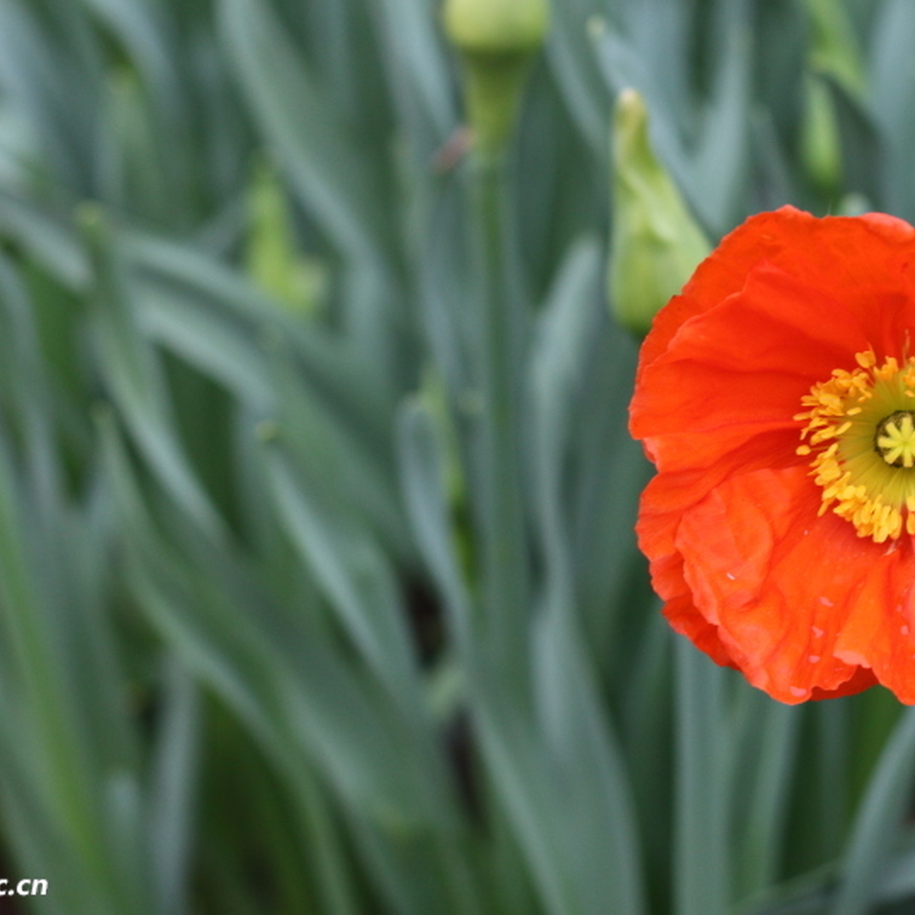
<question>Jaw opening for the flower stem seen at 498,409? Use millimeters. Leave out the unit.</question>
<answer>5</answer>
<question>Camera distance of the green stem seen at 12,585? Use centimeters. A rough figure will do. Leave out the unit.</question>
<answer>42</answer>
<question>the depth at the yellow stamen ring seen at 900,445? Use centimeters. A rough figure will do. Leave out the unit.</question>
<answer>29</answer>
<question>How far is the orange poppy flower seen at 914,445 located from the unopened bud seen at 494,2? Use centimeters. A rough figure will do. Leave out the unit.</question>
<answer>12</answer>
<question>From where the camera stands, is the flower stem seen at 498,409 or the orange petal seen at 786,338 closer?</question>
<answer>orange petal</answer>
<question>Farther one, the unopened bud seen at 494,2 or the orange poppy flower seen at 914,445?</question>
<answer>unopened bud</answer>
